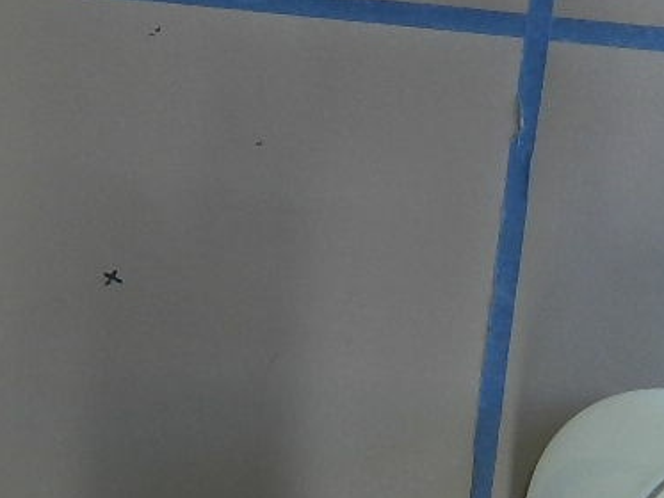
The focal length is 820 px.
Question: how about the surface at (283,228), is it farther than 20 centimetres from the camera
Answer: Yes

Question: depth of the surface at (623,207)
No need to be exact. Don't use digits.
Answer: Thirty-five centimetres

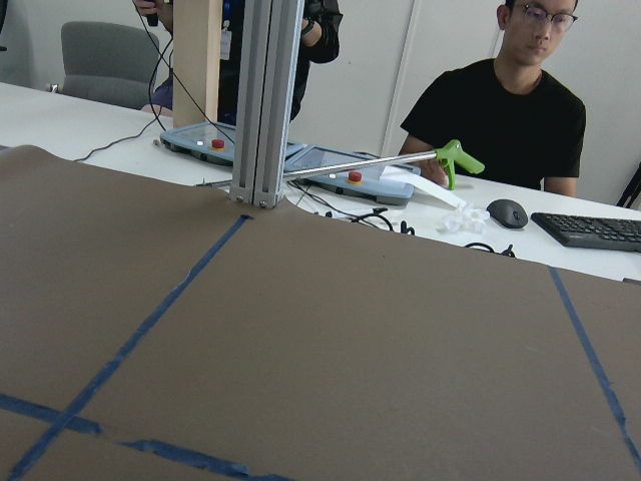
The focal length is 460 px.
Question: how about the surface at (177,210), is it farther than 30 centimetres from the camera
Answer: Yes

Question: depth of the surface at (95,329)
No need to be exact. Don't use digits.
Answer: Thirty-eight centimetres

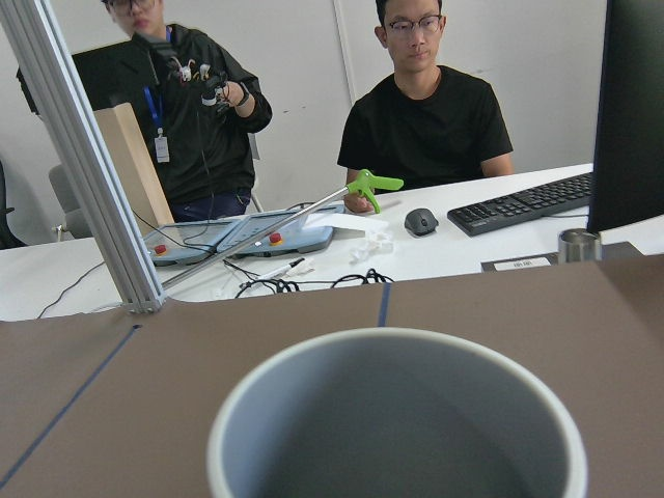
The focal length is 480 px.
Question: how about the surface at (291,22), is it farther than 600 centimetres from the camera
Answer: No

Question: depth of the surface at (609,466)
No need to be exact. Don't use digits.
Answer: Thirty-nine centimetres

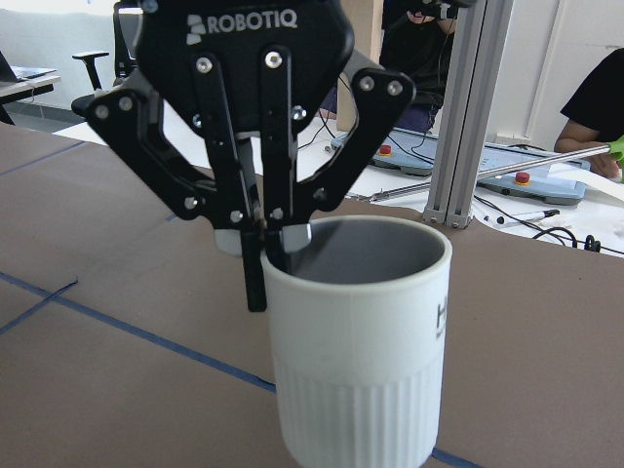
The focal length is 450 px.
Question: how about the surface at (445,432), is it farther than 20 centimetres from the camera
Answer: Yes

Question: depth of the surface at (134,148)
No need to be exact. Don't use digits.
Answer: Seventeen centimetres

